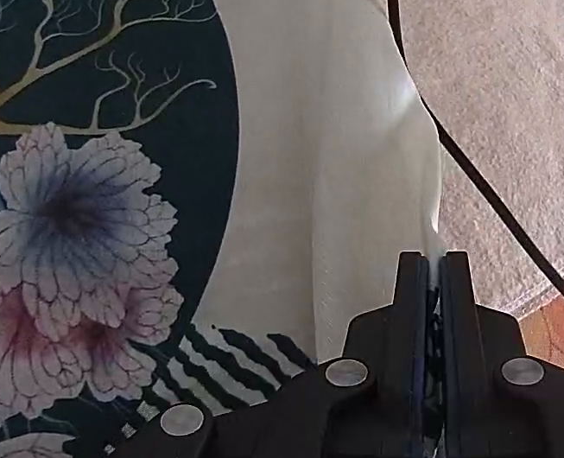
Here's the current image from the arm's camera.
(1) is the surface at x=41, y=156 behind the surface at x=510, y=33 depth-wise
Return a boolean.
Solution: False
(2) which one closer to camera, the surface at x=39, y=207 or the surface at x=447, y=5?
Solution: The surface at x=39, y=207
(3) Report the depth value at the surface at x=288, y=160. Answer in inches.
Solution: 6.5 in
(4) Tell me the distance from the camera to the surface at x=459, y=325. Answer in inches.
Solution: 3.7 in
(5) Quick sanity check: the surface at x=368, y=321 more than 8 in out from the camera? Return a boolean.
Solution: False
